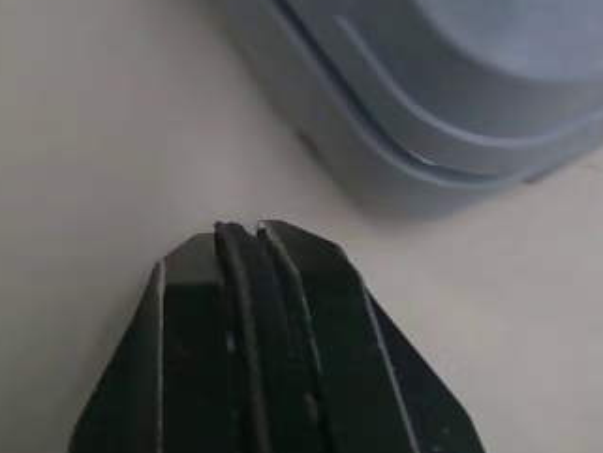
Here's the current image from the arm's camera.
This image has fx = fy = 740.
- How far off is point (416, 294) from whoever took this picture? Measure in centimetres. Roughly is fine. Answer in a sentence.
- The estimated depth of point (416, 294) from the camera is 10 cm.
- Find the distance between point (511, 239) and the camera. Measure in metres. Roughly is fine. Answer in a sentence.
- The z-distance from the camera to point (511, 239) is 0.10 m.
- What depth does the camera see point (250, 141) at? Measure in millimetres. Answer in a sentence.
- The depth of point (250, 141) is 104 mm.
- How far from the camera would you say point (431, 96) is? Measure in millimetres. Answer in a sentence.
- Measured from the camera, point (431, 96) is 71 mm away.
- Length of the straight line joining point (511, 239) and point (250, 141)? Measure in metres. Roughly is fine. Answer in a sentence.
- Point (511, 239) and point (250, 141) are 0.04 m apart.
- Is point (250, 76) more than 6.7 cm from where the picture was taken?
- yes
